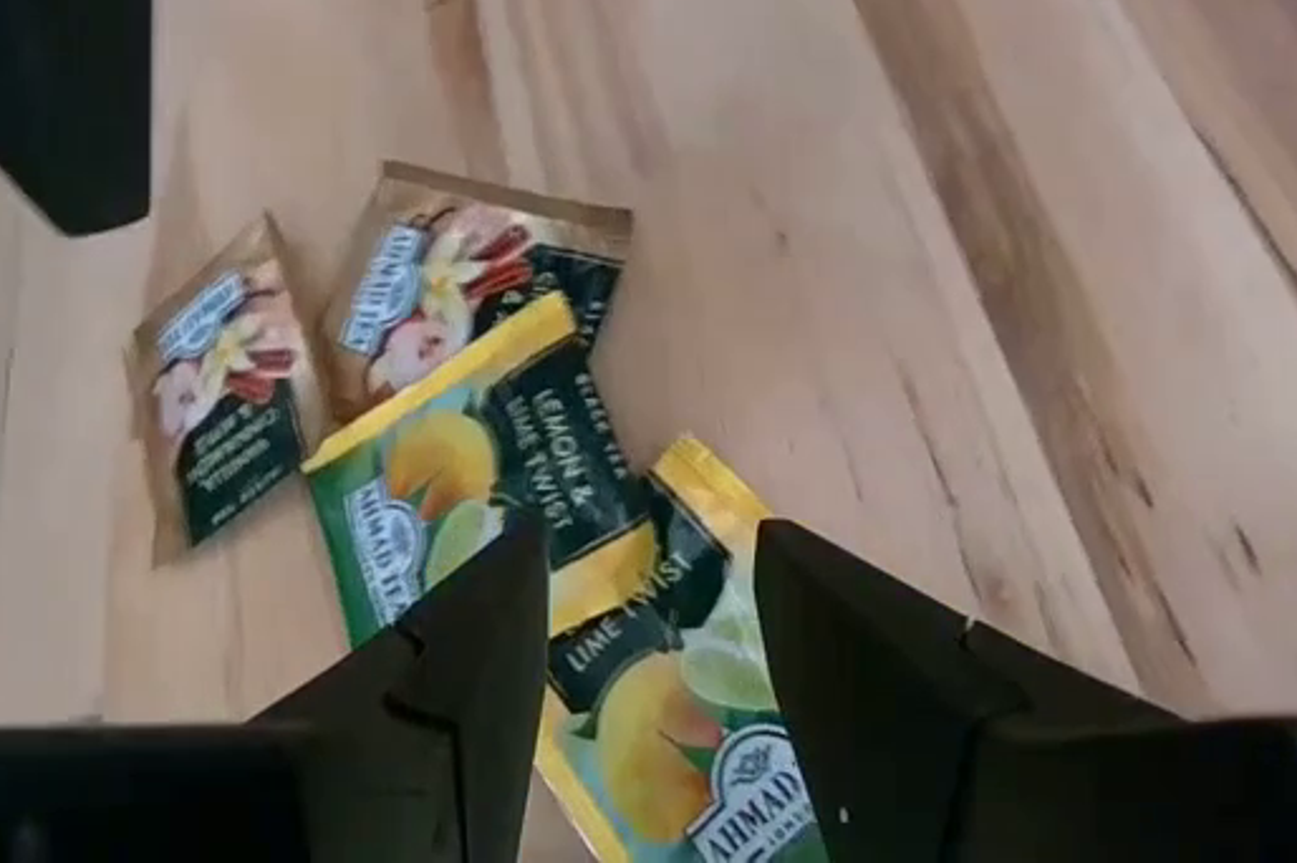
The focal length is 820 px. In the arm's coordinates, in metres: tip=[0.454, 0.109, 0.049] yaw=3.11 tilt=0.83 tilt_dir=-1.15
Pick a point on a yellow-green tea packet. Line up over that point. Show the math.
Yellow-green tea packet: at (485, 445)
Spot straight below the gripper: (760, 595)
Error right in the picture ≈ -0.053 m
Error up in the picture ≈ 0.032 m
Picture right, in the arm's axes = (cos(yaw), sin(yaw)) = (cos(3.11), sin(3.11)) = (-1.000, 0.032)
Picture up, in the arm's axes = (-sin(yaw), cos(yaw)) = (-0.032, -1.000)
Move = error right × picture right + error up × picture up = -0.053 × (-1.000, 0.032) + 0.032 × (-0.032, -1.000) = (0.052, -0.034) m
Target = tip + move = (0.454, 0.109) + (0.052, -0.034) = (0.506, 0.075) m
Length of the move = √(0.052² + (-0.034)²) = 0.062 m
Lined up before moving (within 0.02 m)? 0.062 ≥ 0.02, so no
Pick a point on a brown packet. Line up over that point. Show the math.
Brown packet: at (468, 246)
Spot straight below the gripper: (760, 595)
Error right in the picture ≈ -0.061 m
Error up in the picture ≈ 0.082 m
Picture right, in the arm's axes = (cos(yaw), sin(yaw)) = (cos(3.11), sin(3.11)) = (-1.000, 0.032)
Picture up, in the arm's axes = (-sin(yaw), cos(yaw)) = (-0.032, -1.000)
Move = error right × picture right + error up × picture up = -0.061 × (-1.000, 0.032) + 0.082 × (-0.032, -1.000) = (0.058, -0.084) m
Target = tip + move = (0.454, 0.109) + (0.058, -0.084) = (0.512, 0.025) m
Length of the move = √(0.058² + (-0.084)²) = 0.102 m
Lined up before moving (within 0.02 m)? 0.102 ≥ 0.02, so no
